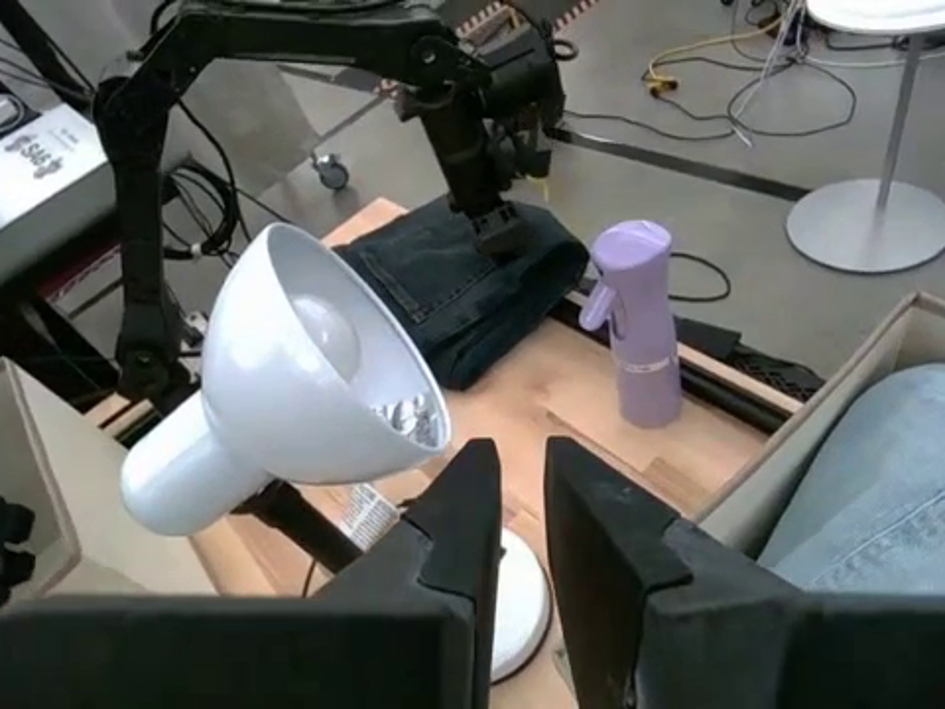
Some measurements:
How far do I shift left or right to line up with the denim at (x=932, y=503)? right by 8.2 in
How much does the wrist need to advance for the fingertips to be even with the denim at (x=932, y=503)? 5.9 in
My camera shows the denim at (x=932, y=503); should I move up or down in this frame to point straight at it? down
